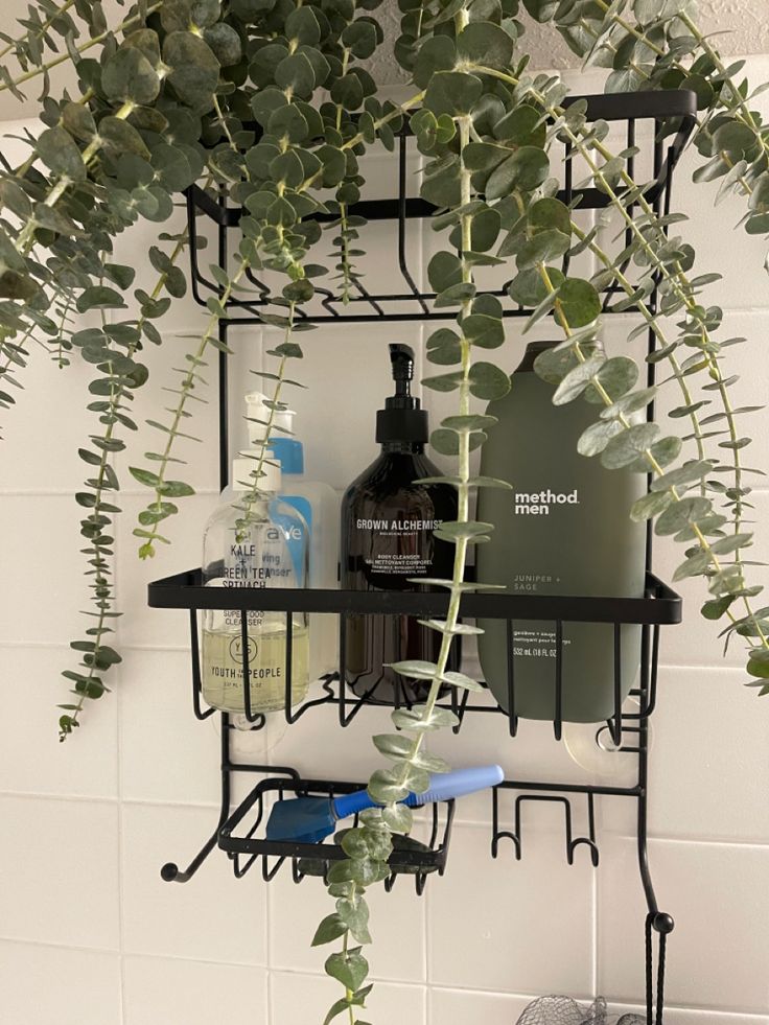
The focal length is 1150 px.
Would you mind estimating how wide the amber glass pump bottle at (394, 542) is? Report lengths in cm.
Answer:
6.3cm.
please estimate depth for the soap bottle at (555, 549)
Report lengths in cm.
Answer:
63.2cm.
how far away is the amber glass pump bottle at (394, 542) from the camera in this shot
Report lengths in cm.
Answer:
67.0cm.
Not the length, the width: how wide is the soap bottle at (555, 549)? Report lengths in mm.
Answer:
92mm.
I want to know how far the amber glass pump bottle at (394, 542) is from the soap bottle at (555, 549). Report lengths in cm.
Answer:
9.6cm.
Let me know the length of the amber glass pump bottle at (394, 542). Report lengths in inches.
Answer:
8.2in.
